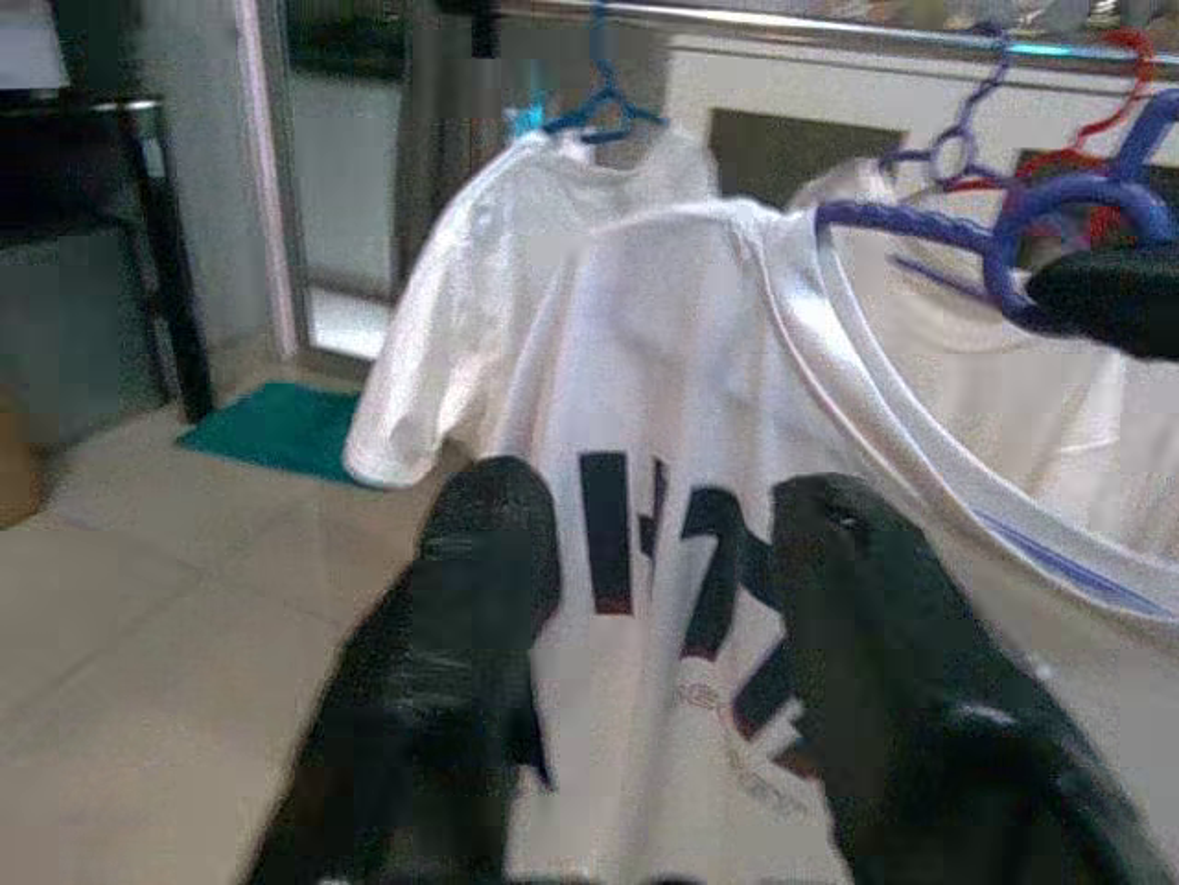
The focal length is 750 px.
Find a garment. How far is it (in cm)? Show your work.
Pixel: (492, 253)
Endpoints: (347, 463), (608, 168)
Apparent span = sqrt((608 - 347)^2 + (463 - 168)^2) = 394 px
Physical span: about 30.8 cm
Distance = focal length * physical span / apparent span = 750 * 30.8 / 394 = 58.6 cm
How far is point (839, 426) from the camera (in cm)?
22.2
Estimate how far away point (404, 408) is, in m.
0.530
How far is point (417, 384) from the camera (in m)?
0.534
